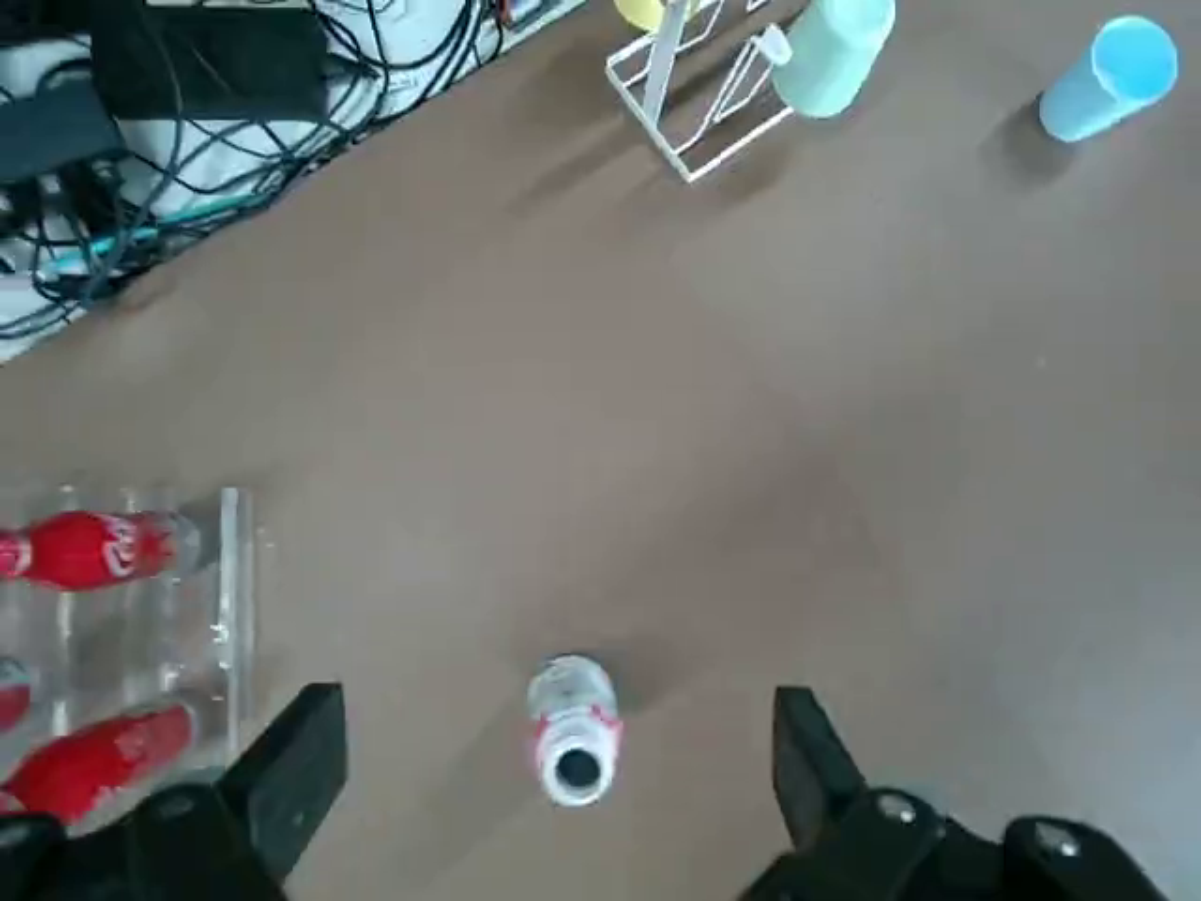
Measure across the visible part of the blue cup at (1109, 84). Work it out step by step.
Real size ≈ 6.6 cm
Edges: (1079, 58), (1139, 110)
Size in the image = √((1139 - 1079)² + (110 - 58)²) = 79 px
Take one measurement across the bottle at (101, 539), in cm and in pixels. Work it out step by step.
Real size ≈ 4.7 cm
Edges: (101, 513), (101, 586)
Size in the image = 586 - 513 = 73 px
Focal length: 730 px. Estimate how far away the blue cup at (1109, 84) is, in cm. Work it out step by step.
Depth = focal length × real size / size in the image = 730 × 6.6 / 79 = 61.0 cm
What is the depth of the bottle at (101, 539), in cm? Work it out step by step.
Depth = focal length × real size / size in the image = 730 × 4.7 / 73 = 47.0 cm
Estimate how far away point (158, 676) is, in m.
0.584
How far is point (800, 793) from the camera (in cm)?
11.9
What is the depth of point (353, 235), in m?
0.632
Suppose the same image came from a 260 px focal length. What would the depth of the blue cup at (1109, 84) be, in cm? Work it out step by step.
Depth = focal length × real size / size in the image = 260 × 6.6 / 79 = 21.7 cm
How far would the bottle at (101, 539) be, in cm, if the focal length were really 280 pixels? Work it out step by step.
Depth = focal length × real size / size in the image = 280 × 4.7 / 73 = 18.0 cm
